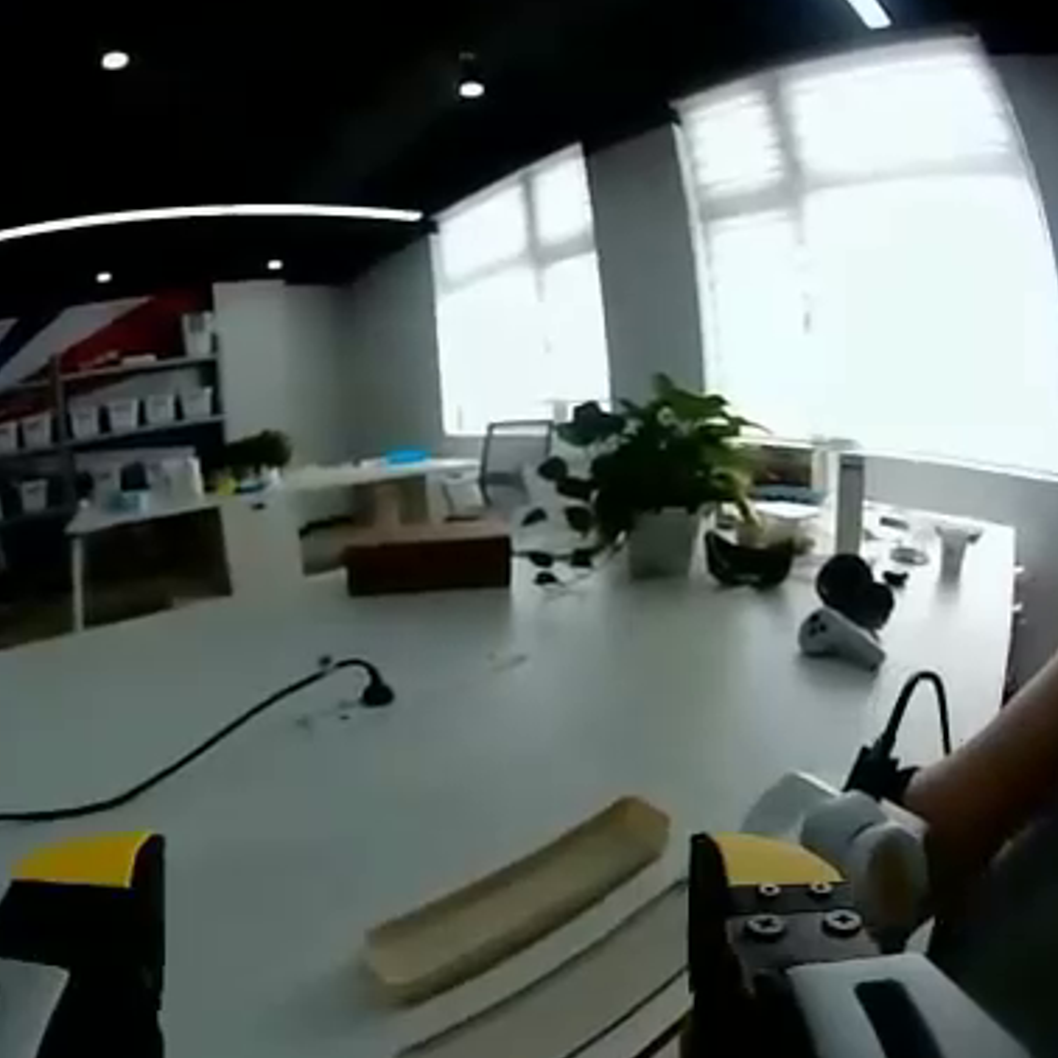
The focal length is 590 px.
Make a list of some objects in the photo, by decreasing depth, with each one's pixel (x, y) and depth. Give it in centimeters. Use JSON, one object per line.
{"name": "white storage bin", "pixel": [197, 328], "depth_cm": 529.1}
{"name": "office chair", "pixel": [513, 449], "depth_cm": 345.1}
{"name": "green potted plant", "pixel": [261, 457], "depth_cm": 344.5}
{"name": "brown wooden box", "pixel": [468, 552], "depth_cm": 107.0}
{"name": "green potted plant", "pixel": [656, 468], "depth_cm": 100.0}
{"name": "black bowl", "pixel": [731, 561], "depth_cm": 99.1}
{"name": "beige rectangular tray", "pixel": [460, 936], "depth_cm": 32.7}
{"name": "black power cable", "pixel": [877, 773], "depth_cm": 14.3}

